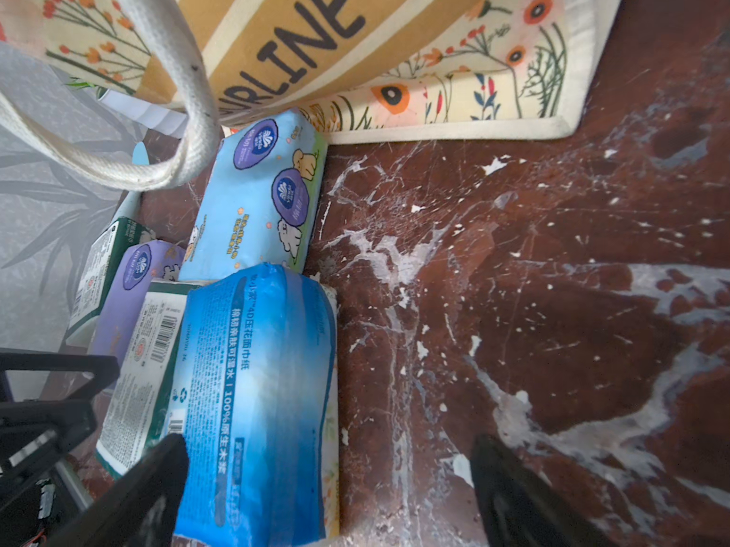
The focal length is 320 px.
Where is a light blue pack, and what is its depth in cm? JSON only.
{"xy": [253, 392], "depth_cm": 15.7}
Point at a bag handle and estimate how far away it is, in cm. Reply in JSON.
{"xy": [153, 10], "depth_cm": 10.2}
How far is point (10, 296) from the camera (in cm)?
59.3
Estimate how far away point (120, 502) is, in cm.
6.8
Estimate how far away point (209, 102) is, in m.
0.132
